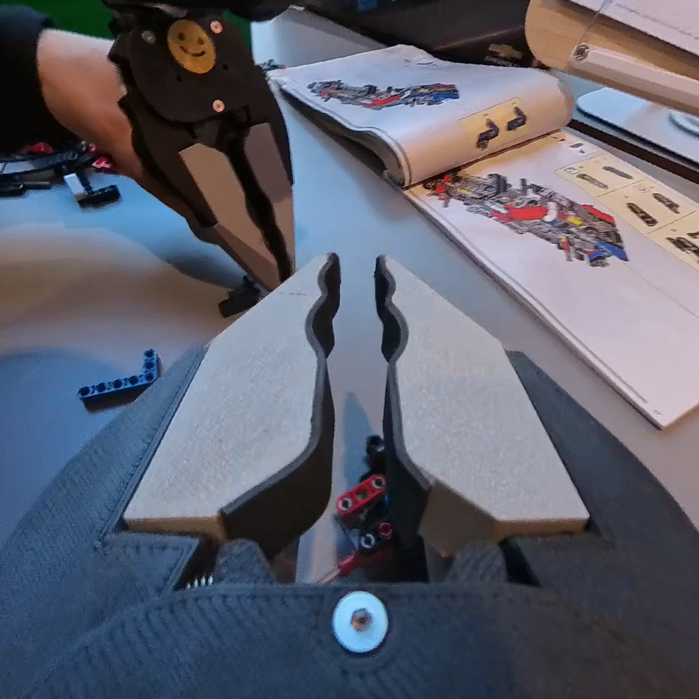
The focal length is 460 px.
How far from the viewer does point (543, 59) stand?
0.393 m

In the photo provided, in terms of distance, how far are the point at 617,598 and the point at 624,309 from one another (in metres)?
0.270

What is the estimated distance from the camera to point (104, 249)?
32.8 cm

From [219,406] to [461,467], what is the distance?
0.139 ft

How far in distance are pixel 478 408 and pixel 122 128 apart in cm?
26.0

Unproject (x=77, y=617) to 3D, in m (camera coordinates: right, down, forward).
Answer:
(-0.031, 0.031, 0.058)

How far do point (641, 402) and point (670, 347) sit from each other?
0.162ft

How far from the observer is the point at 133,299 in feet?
0.978

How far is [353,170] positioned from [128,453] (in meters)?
0.358

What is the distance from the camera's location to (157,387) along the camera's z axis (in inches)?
3.45

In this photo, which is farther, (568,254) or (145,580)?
(568,254)

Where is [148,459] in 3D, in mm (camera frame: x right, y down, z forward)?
(-31, 17, 75)

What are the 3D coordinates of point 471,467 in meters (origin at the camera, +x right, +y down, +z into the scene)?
(0.019, 0.018, 0.073)

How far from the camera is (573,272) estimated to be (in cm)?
30.2

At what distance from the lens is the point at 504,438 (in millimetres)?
78

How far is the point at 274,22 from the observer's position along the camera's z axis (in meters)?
0.624

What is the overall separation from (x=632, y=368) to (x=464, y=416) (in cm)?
22.3

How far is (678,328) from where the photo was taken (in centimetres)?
27.3

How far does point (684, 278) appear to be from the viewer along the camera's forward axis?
298 millimetres
